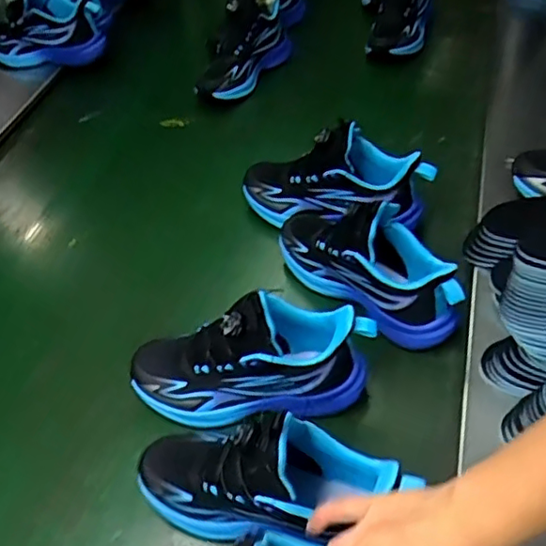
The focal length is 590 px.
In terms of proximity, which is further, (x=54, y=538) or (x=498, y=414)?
(x=498, y=414)

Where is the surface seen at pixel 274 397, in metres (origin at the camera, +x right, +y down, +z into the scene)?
(0.002, 0.122, 0.580)

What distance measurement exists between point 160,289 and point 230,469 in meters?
0.296

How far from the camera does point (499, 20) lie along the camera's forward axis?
102.9 cm

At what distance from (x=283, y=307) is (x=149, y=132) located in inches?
21.50

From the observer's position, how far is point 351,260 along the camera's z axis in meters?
0.619

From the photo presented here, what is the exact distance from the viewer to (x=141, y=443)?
601 millimetres

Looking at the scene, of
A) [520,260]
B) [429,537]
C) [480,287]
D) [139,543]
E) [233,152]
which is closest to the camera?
[429,537]

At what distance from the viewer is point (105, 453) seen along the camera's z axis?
60.7 cm

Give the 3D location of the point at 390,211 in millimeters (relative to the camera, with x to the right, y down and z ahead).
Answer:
(123, -64, 624)

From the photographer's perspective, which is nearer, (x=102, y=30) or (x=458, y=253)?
(x=458, y=253)

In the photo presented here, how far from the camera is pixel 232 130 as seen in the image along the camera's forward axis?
1009 mm

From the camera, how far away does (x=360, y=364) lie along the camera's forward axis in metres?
0.599

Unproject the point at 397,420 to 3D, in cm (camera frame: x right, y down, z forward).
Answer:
(13.2, 15.6, 63.0)

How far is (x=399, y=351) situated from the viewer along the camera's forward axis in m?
0.638

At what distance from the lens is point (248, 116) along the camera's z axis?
1.017m

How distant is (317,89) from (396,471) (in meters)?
0.773

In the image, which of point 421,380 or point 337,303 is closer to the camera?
point 421,380

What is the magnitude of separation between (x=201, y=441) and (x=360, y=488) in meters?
0.149

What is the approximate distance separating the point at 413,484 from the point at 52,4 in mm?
1025

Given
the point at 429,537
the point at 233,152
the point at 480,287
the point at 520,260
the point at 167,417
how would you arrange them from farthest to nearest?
the point at 233,152
the point at 480,287
the point at 167,417
the point at 520,260
the point at 429,537

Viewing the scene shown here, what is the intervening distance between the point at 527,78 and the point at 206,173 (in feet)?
2.055

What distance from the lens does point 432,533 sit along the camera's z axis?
0.373 meters
